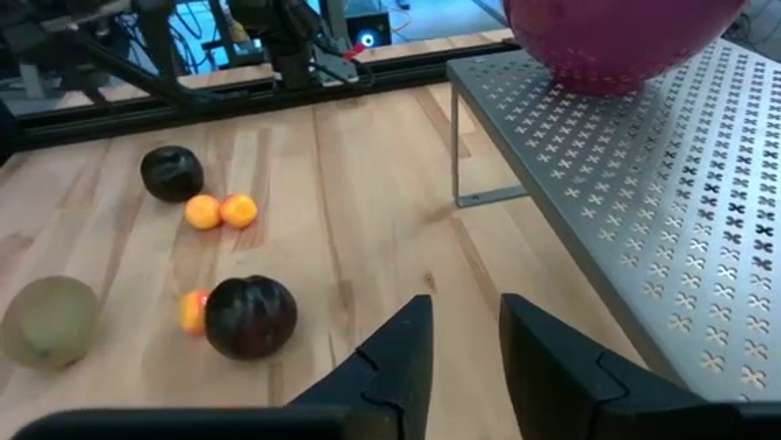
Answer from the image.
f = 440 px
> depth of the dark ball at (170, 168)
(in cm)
44.0
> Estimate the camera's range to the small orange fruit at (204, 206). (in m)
0.415
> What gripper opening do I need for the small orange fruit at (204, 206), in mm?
32
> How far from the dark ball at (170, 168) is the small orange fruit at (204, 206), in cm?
6.8
